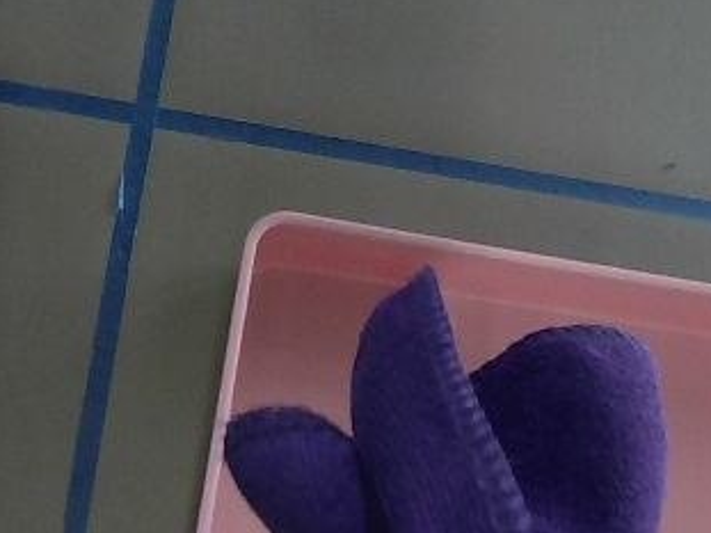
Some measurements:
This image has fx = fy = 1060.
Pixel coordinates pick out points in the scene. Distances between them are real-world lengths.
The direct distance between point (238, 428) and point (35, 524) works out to 29.0 centimeters.
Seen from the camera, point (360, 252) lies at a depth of 43.7 centimeters.
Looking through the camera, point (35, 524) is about 46.6 centimeters away.
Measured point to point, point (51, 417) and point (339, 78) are 20.1 centimeters apart.
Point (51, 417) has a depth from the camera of 47.0 centimeters.
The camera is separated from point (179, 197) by 48.7 centimeters.
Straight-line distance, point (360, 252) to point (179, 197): 9.9 centimeters.
